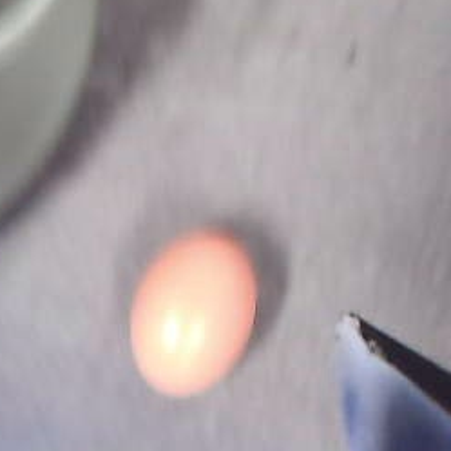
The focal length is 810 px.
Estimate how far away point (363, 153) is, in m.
0.313
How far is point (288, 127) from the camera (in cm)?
32.5
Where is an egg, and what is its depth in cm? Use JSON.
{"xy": [192, 312], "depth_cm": 28.3}
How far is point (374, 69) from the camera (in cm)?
32.0
